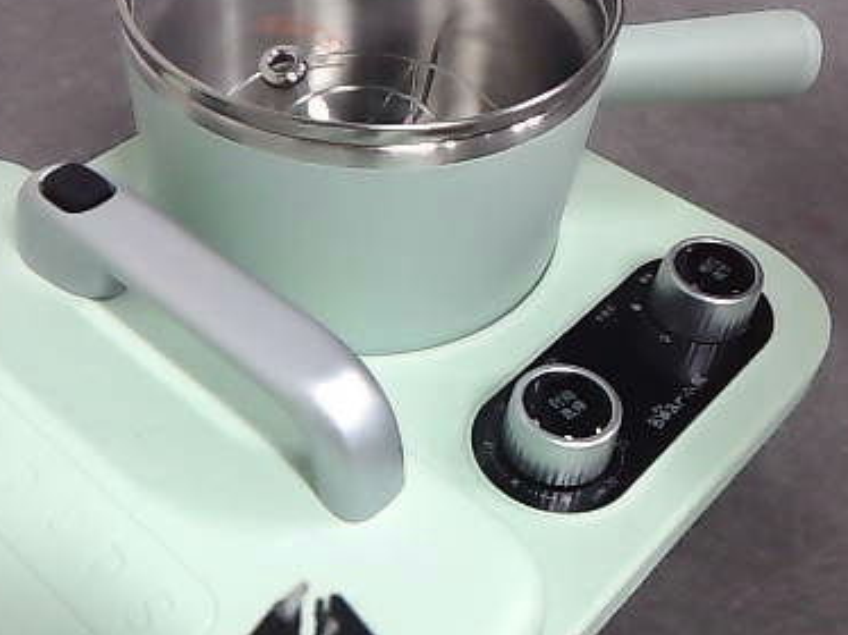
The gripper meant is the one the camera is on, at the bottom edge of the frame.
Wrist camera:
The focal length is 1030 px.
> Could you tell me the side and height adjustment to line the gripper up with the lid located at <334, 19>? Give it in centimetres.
0.7 cm right, then 6.5 cm up
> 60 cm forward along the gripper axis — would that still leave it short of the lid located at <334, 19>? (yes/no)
no
